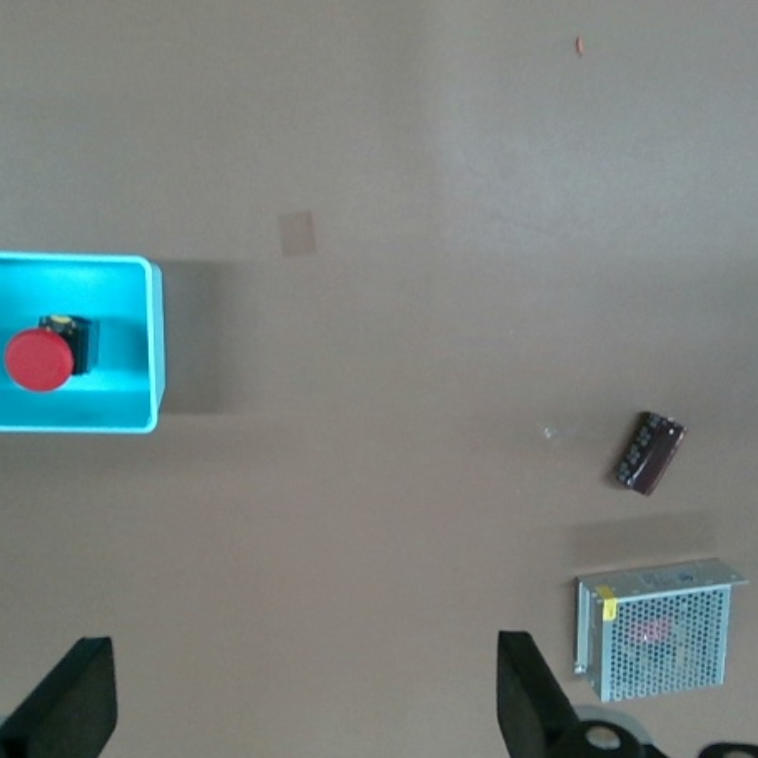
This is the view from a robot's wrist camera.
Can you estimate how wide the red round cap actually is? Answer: 38 millimeters.
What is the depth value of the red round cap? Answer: 378 millimeters.
